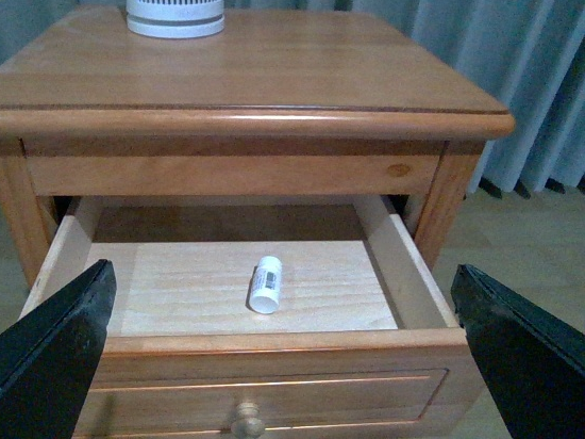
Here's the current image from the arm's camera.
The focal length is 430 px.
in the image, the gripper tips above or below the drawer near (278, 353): above
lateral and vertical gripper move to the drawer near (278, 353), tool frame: right by 1.4 cm, then down by 16.6 cm
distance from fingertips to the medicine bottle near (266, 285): 33.9 cm
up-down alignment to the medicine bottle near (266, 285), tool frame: down by 23.1 cm
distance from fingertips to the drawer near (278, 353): 20.1 cm
